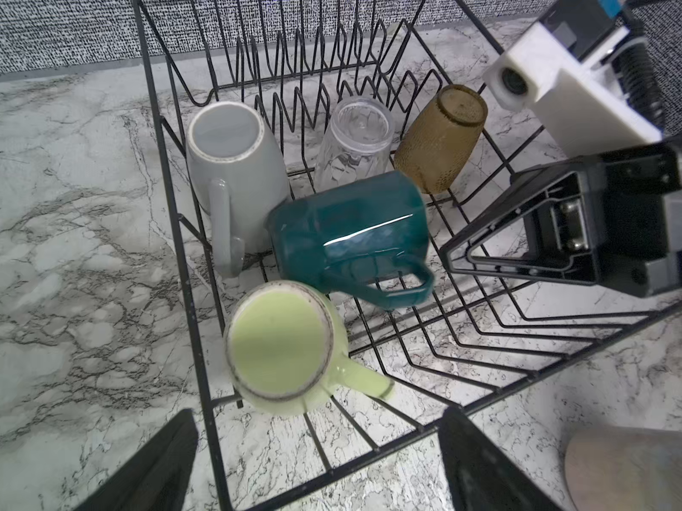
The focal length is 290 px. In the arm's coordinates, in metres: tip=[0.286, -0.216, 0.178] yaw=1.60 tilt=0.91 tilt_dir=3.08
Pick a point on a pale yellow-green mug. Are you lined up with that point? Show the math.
Pale yellow-green mug: at (290, 364)
Going straight down, the gripper lands at: (303, 416)
Error right in the image ≈ -0.006 m
Error up in the image ≈ 0.020 m
Image right, in the arm's axes = (cos(yaw), sin(yaw)) = (cos(1.60), sin(1.60)) = (-0.029, 1.000)
Image up, in the arm's axes = (-sin(yaw), cos(yaw)) = (-1.000, -0.029)
Move = error right · image right + error up · image up = -0.006 · (-0.029, 1.000) + 0.020 · (-1.000, -0.029) = (-0.020, -0.007) m
Goal = tip + move = (0.286, -0.216) + (-0.020, -0.007) = (0.266, -0.223) m
Length of the move = √((-0.020)² + (-0.007)²) = 0.021 m
Lined up (within 0.02 m)? 0.021 ≥ 0.02, so no
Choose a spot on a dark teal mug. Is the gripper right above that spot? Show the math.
Dark teal mug: at (350, 235)
Going straight down, the gripper lands at: (303, 416)
Error right in the image ≈ 0.031 m
Error up in the image ≈ 0.097 m
Image right, in the arm's axes = (cos(yaw), sin(yaw)) = (cos(1.60), sin(1.60)) = (-0.029, 1.000)
Image up, in the arm's axes = (-sin(yaw), cos(yaw)) = (-1.000, -0.029)
Move = error right · image right + error up · image up = 0.031 · (-0.029, 1.000) + 0.097 · (-1.000, -0.029) = (-0.098, 0.028) m
Goal = tip + move = (0.286, -0.216) + (-0.098, 0.028) = (0.188, -0.188) m
Length of the move = √((-0.098)² + 0.028²) = 0.102 m
Lined up (within 0.02 m)? 0.102 ≥ 0.02, so no
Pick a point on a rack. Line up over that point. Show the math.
Rack: at (498, 346)
Going straight down, the gripper lands at: (303, 416)
Error right in the image ≈ 0.206 m
Error up in the image ≈ 0.053 m
Image right, in the arm's axes = (cos(yaw), sin(yaw)) = (cos(1.60), sin(1.60)) = (-0.029, 1.000)
Image up, in the arm's axes = (-sin(yaw), cos(yaw)) = (-1.000, -0.029)
Move = error right · image right + error up · image up = 0.206 · (-0.029, 1.000) + 0.053 · (-1.000, -0.029) = (-0.059, 0.204) m
Goal = tip + move = (0.286, -0.216) + (-0.059, 0.204) = (0.227, -0.012) m
Length of the move = √((-0.059)² + 0.204²) = 0.212 m
Lined up before moving (within 0.02 m)? 0.212 ≥ 0.02, so no
